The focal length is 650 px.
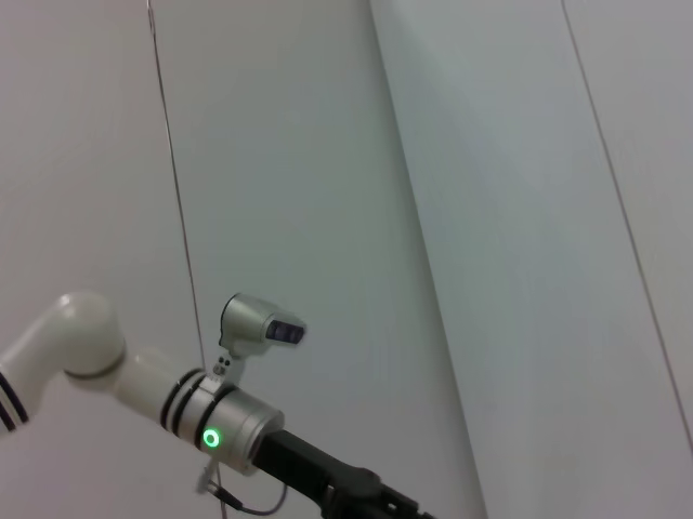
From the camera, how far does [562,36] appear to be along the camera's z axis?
0.734m

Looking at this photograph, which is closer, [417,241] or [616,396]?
[616,396]

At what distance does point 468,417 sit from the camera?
3.018 ft

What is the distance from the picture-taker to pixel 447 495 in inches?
37.61

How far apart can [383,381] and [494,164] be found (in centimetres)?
34.7

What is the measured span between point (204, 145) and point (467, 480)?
2.052 feet

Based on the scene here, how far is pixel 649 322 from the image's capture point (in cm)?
64.8

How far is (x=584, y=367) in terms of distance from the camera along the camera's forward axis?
28.71 inches

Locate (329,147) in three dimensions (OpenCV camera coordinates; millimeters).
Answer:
(-37, -175, 1006)

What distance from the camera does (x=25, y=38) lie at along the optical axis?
921 mm

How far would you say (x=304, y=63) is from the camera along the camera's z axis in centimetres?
102.4

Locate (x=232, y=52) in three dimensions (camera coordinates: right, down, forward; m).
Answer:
(-0.184, -0.317, 0.998)

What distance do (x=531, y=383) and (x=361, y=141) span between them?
45.0 cm

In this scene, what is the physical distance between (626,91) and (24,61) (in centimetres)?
77.6

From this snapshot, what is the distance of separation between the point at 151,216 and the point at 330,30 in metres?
0.412

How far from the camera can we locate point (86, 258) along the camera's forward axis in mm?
883

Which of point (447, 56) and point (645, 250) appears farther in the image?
point (447, 56)

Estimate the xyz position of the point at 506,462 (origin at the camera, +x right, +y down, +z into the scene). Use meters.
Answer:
(0.198, 0.262, 0.859)

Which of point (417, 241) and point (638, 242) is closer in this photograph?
point (638, 242)

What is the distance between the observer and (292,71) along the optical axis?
1016 millimetres

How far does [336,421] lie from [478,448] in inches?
7.84
